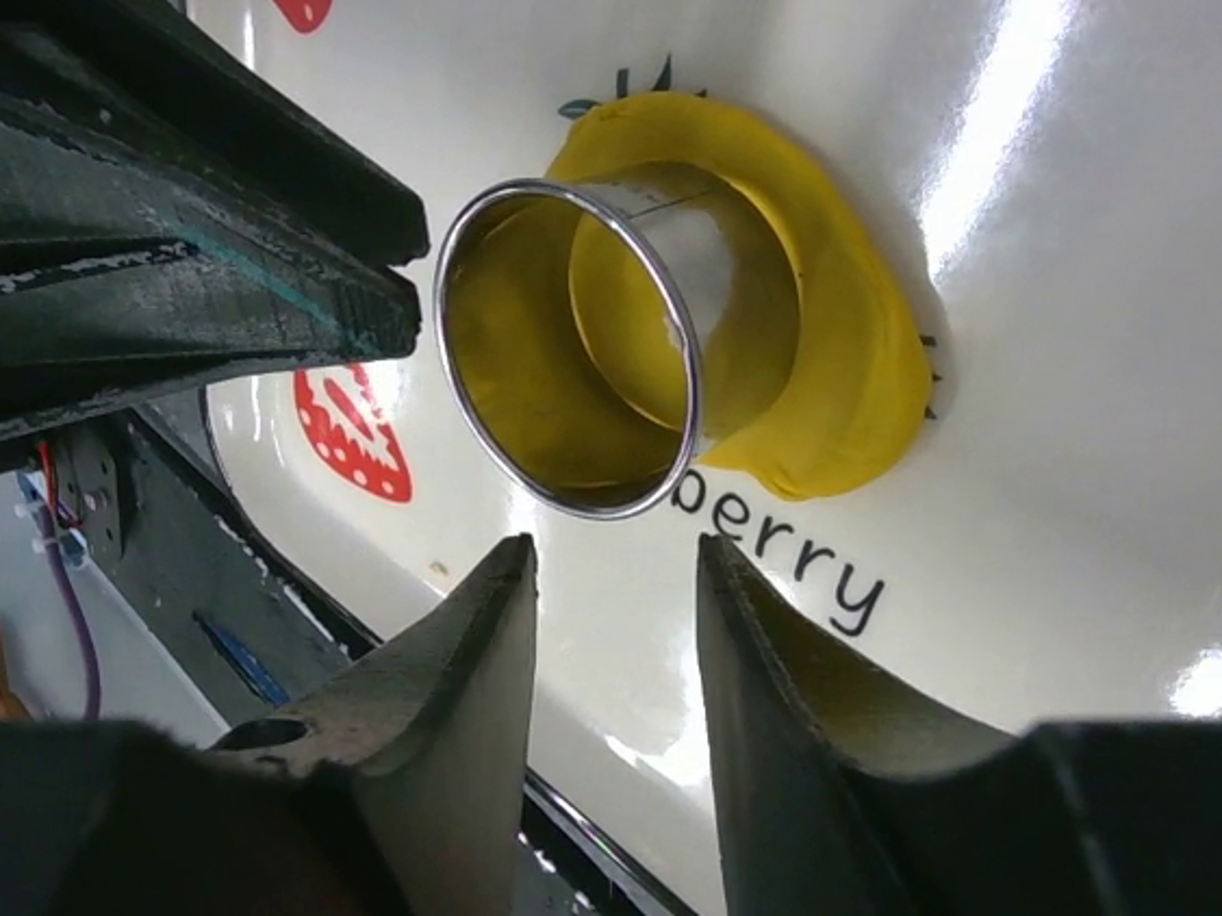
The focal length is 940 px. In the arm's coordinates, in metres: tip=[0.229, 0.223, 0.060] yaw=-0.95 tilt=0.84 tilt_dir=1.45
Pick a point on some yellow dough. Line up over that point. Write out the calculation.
Yellow dough: pixel (836, 430)
Spot straight below the gripper: (772, 469)
Error right in the image ≈ 0.013 m
Error up in the image ≈ 0.012 m
Image right, in the arm's axes = (cos(yaw), sin(yaw)) = (cos(-0.95), sin(-0.95)) = (0.582, -0.813)
Image up, in the arm's axes = (-sin(yaw), cos(yaw)) = (0.813, 0.582)
Move = error right · image right + error up · image up = 0.013 · (0.582, -0.813) + 0.012 · (0.813, 0.582) = (0.017, -0.004) m
New position = tip + move = (0.229, 0.223) + (0.017, -0.004) = (0.246, 0.219) m
Length of the move = √(0.017² + (-0.004)²) = 0.017 m
Lined up before the move (within 0.02 m)? 0.017 < 0.02, so yes
